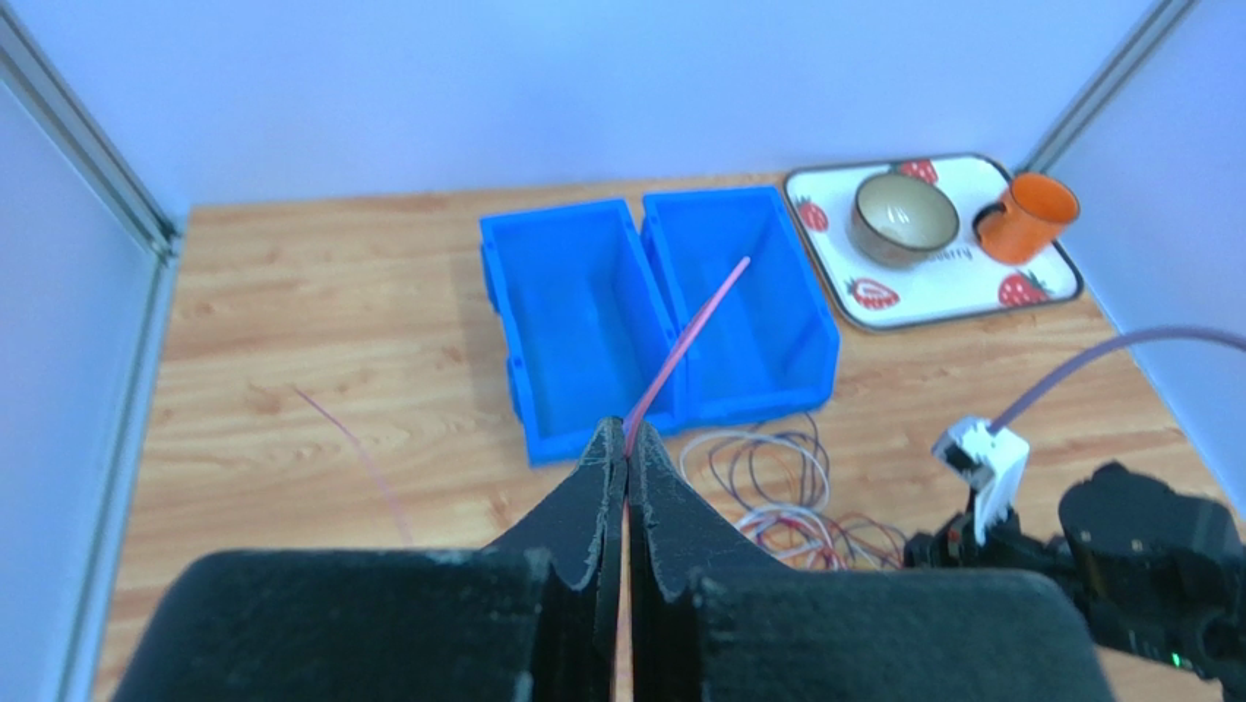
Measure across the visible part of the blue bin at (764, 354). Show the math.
True size ≈ 24.8 cm
Edges: (722, 191), (766, 418)
Size in the image = √((766 - 722)² + (418 - 191)²) = 231 px
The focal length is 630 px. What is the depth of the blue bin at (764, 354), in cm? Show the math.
Depth = focal length × true size / size in the image = 630 × 24.8 / 231 = 67.6 cm
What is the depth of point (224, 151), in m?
0.68
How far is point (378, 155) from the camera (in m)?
0.72
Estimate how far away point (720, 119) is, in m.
0.78
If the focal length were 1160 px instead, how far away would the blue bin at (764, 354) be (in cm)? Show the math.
Depth = focal length × true size / size in the image = 1160 × 24.8 / 231 = 124.5 cm
